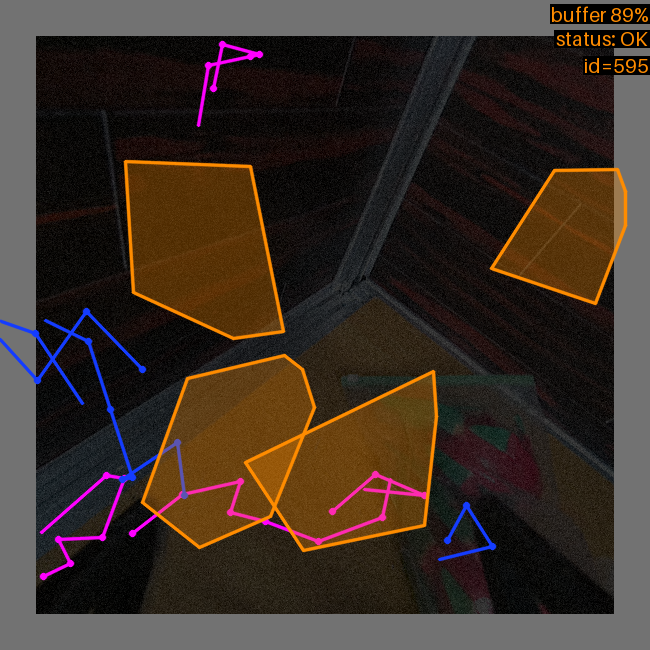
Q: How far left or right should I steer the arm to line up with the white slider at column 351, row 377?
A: Best guess: 2.2 inches to the right.
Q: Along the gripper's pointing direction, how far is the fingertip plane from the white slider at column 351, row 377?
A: It's 11.7 inches.
